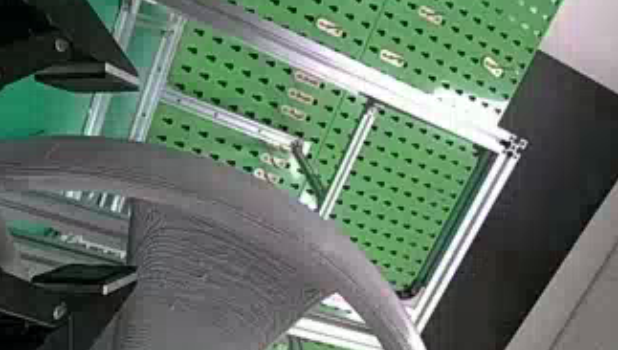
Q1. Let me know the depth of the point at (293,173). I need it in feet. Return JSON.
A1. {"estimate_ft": 4.0}

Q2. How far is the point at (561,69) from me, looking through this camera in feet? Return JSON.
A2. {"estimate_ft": 4.4}

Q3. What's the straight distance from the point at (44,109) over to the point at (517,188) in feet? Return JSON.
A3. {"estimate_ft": 4.7}

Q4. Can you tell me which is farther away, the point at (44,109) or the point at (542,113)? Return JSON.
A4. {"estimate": "point at (542,113)"}

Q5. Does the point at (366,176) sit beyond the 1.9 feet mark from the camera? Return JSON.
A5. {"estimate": true}

